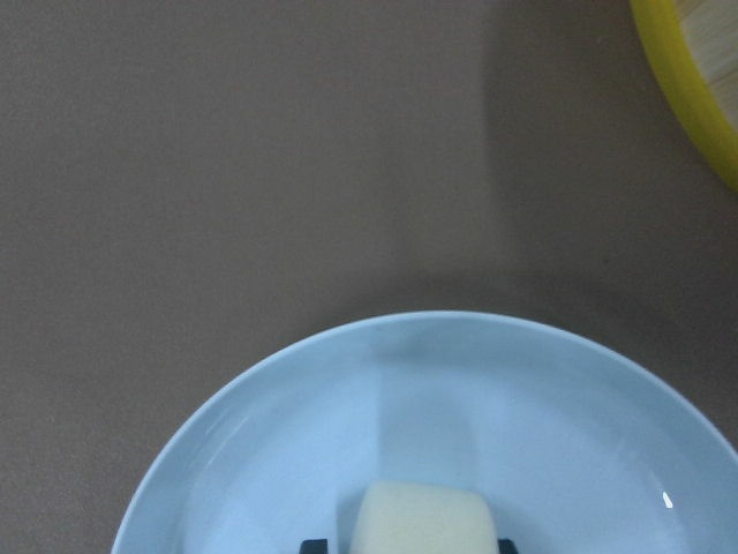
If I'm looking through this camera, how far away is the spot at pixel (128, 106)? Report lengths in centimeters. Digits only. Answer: 16.3
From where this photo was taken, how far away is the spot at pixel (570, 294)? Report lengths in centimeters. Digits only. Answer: 15.9
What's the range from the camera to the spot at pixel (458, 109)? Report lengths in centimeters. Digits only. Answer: 15.8
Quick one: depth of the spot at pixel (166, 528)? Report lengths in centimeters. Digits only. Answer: 15.5
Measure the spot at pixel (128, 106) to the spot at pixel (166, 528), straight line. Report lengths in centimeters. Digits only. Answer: 12.6
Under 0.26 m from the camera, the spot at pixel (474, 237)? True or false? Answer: true
